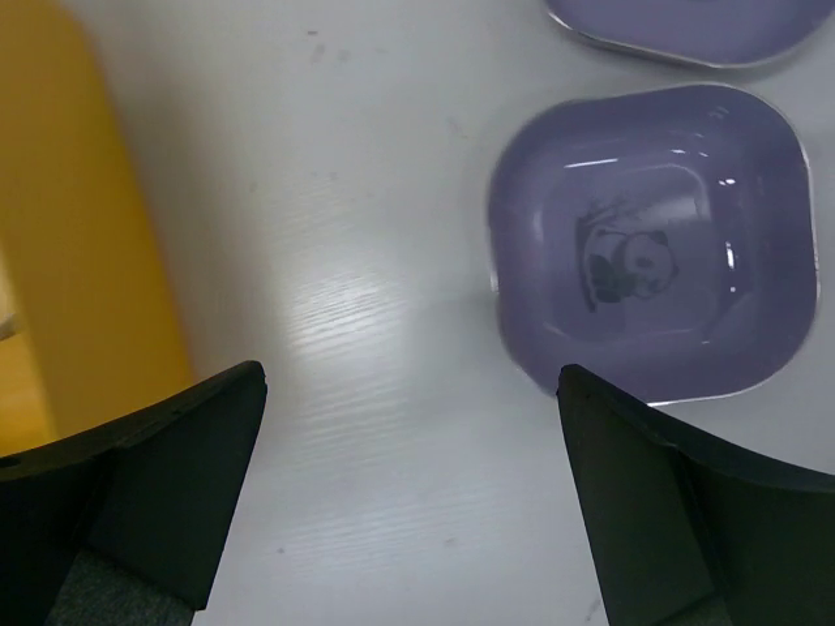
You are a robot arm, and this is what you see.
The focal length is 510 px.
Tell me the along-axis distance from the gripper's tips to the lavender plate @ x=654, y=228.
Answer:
121 millimeters more.
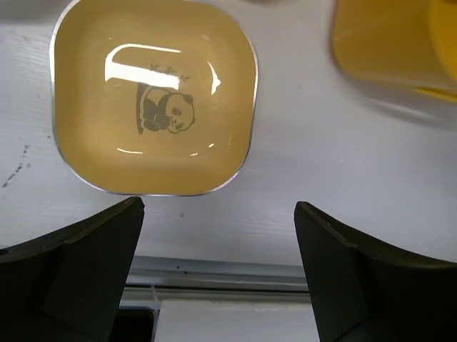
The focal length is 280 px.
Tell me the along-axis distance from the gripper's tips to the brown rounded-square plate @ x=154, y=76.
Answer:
124 millimeters more.
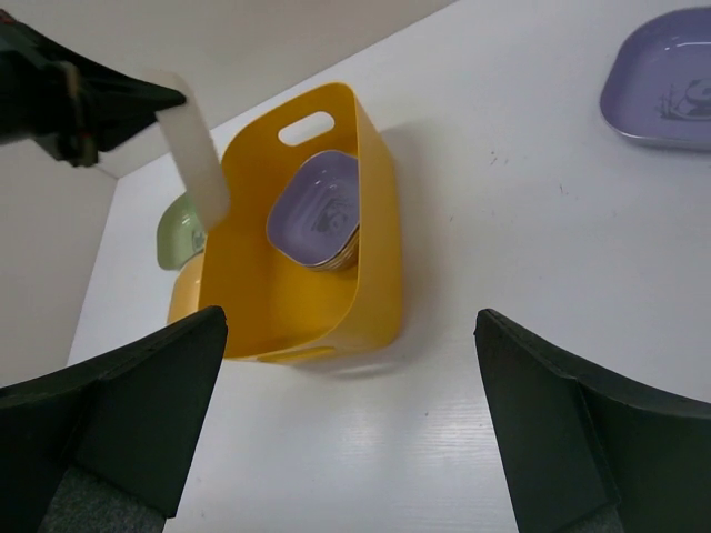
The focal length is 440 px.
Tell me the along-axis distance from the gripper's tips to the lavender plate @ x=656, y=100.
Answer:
312 millimeters more.
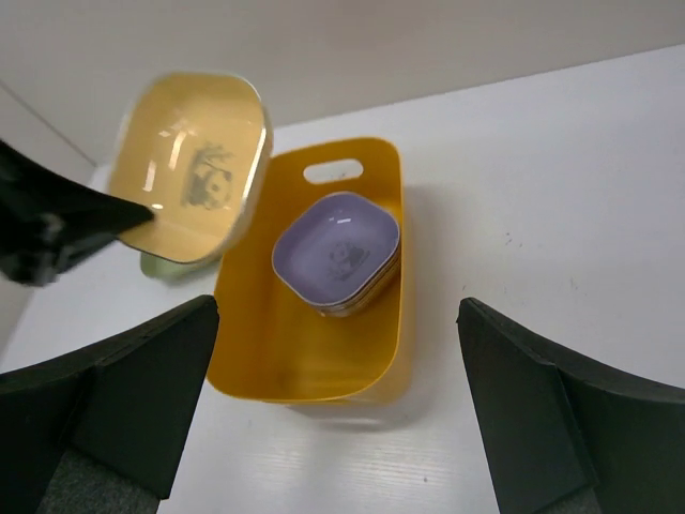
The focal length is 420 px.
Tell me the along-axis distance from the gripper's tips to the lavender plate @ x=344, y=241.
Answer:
282 millimeters more.
